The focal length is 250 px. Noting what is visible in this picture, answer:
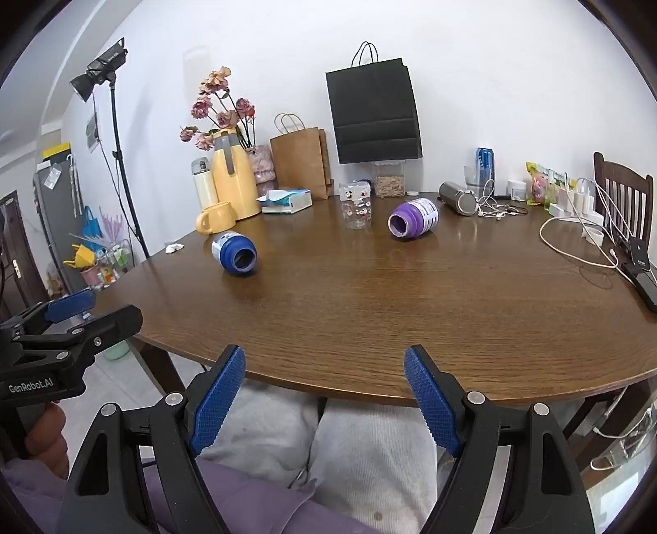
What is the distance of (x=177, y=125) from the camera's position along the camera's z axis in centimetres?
97.0

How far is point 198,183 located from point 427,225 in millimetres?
677

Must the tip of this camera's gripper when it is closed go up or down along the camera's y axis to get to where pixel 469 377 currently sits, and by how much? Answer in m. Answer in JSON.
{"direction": "down", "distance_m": 0.043}

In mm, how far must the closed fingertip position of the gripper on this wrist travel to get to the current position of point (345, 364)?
92

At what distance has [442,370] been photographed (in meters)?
0.18

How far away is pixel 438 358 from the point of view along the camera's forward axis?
0.20 m

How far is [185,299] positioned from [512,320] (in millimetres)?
448

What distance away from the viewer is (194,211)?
1.21 m

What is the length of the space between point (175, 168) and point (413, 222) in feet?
4.27

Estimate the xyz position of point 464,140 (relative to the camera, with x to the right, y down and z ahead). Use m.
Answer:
(0.467, -0.467, 0.660)

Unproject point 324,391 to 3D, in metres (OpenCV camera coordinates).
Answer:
(-0.001, 0.092, 0.194)

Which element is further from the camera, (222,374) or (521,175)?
(521,175)

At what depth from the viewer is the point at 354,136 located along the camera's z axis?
0.68 meters

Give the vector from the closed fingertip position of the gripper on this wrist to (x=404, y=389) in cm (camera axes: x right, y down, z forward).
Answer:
(6.1, 4.9, 4.8)

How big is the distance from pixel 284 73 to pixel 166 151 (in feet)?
2.66

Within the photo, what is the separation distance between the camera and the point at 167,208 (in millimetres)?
1267

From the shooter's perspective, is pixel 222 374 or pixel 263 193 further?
pixel 263 193

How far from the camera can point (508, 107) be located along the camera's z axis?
53.1 cm

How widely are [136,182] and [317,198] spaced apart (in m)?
1.35

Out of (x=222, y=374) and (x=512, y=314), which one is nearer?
(x=222, y=374)

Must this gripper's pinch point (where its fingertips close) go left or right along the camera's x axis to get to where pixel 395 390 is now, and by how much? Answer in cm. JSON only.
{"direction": "right", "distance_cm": 5.3}

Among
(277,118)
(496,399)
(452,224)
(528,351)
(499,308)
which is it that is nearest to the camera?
(496,399)

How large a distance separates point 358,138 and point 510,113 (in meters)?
0.56

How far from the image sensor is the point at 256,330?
27.3 centimetres

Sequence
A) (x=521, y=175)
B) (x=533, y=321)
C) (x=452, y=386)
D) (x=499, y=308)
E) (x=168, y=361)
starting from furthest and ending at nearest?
1. (x=521, y=175)
2. (x=168, y=361)
3. (x=499, y=308)
4. (x=533, y=321)
5. (x=452, y=386)

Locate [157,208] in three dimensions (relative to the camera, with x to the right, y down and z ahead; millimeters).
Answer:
(-1068, -448, 1300)

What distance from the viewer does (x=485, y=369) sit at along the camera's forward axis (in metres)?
0.17
